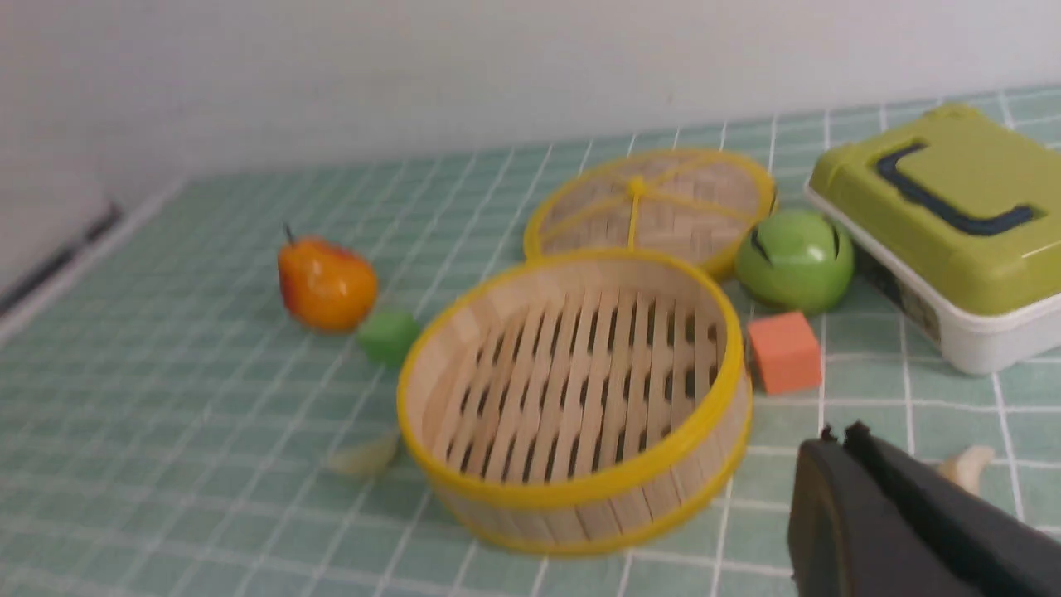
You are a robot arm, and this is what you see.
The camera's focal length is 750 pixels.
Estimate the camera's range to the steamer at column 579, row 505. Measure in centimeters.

40.0

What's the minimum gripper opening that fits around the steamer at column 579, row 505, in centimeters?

21.0

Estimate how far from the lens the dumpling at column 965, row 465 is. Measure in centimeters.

38.8

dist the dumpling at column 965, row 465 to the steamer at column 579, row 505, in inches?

7.8

